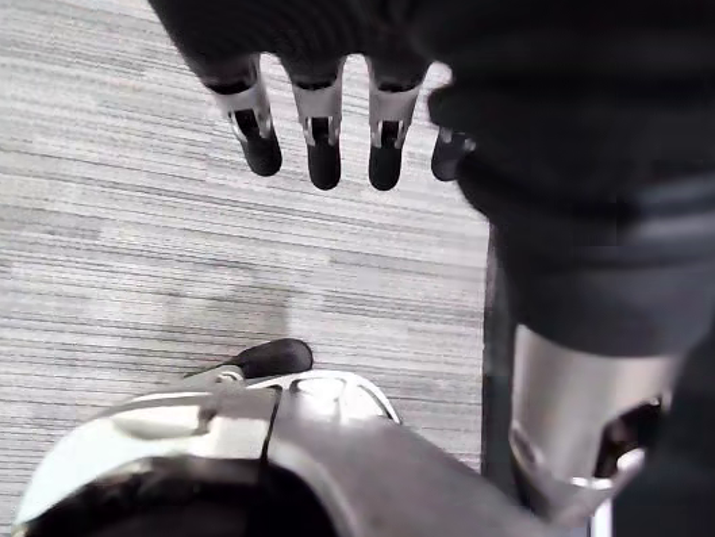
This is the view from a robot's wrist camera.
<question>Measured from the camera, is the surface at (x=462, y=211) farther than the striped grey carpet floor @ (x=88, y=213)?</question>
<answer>Yes</answer>
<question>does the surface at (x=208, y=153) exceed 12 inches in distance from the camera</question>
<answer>Yes</answer>
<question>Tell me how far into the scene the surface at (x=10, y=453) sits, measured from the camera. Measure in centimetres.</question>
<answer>48.2</answer>
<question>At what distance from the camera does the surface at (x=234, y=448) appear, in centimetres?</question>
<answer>12.7</answer>
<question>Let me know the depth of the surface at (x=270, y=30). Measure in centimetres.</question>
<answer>8.3</answer>
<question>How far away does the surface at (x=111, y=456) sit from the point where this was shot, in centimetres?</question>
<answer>13.6</answer>
